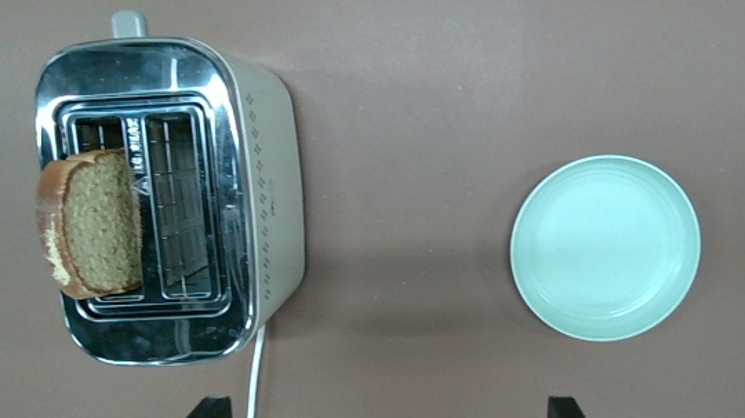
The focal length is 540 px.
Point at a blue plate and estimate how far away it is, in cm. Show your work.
Position in the image: (606, 231)
Opposite edges: (511, 248), (700, 248)
Apparent size = 700 - 511 = 189 px
Actual size ≈ 19.9 cm
Depth = focal length * actual size / apparent size = 540 * 19.9 / 189 = 56.9 cm
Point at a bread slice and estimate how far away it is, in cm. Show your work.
Position in the image: (87, 207)
Opposite edges: (77, 155), (101, 295)
Apparent size = sqrt((101 - 77)^2 + (295 - 155)^2) = 142 px
Actual size ≈ 10.1 cm
Depth = focal length * actual size / apparent size = 540 * 10.1 / 142 = 38.4 cm
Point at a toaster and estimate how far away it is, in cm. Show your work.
Position in the image: (197, 117)
Opposite edges: (154, 37), (194, 362)
Apparent size = sqrt((194 - 154)^2 + (362 - 37)^2) = 327 px
Actual size ≈ 24.6 cm
Depth = focal length * actual size / apparent size = 540 * 24.6 / 327 = 40.6 cm
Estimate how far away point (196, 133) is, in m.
0.391
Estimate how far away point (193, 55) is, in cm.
38.3
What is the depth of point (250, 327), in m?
0.416
